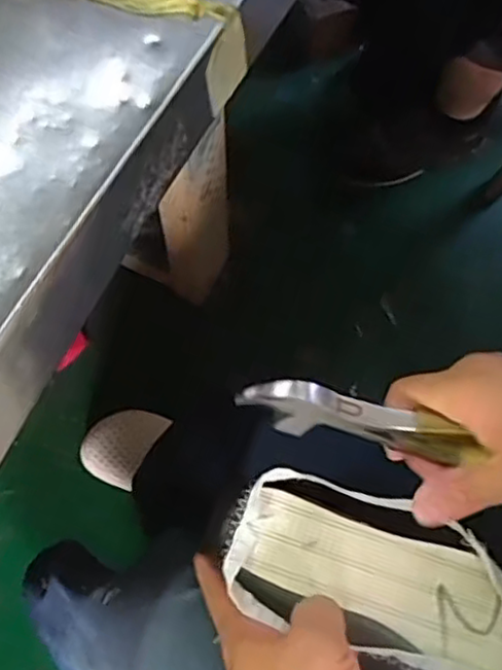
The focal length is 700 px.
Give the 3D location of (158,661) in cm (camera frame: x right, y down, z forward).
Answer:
(-5.9, 20.9, 43.8)

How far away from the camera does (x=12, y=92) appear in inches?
15.12

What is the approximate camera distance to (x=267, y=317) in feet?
3.603

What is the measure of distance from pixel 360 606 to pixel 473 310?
798mm

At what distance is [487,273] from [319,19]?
1.730 feet

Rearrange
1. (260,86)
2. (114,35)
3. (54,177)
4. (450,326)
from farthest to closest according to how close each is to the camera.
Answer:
(260,86), (450,326), (114,35), (54,177)

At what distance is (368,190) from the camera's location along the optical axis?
1194 mm

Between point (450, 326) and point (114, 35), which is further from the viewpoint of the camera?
point (450, 326)

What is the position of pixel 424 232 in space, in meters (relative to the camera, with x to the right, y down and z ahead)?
(0.284, -0.169, 1.174)

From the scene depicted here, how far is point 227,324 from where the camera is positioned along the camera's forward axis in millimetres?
1081

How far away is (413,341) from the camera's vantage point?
1095mm

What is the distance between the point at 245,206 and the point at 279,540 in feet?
2.756

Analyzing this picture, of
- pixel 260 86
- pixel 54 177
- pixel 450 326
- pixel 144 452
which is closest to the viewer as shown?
pixel 54 177

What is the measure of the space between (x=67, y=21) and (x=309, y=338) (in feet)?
2.425

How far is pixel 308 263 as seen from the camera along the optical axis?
3.758 feet

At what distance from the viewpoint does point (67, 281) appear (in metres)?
0.350

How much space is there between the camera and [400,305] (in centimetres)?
111.1

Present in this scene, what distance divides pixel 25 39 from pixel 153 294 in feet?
2.193

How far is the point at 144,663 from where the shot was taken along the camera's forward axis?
1.450ft

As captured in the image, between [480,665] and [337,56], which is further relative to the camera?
[337,56]

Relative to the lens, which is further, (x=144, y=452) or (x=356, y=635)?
(x=144, y=452)

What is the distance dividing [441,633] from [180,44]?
1.178ft

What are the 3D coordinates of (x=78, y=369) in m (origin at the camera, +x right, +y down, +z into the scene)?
(-0.257, 0.052, 1.023)
